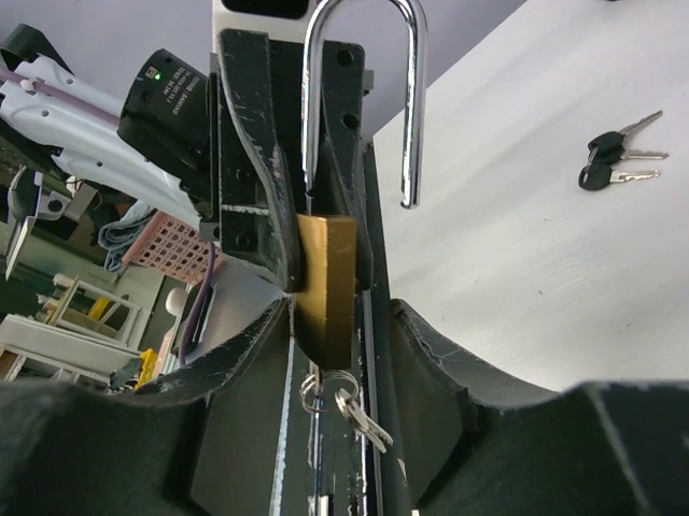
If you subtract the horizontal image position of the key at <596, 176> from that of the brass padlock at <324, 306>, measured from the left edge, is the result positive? no
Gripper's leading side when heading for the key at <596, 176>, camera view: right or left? right
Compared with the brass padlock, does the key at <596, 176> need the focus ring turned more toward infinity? yes
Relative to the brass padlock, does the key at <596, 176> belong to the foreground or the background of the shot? the background
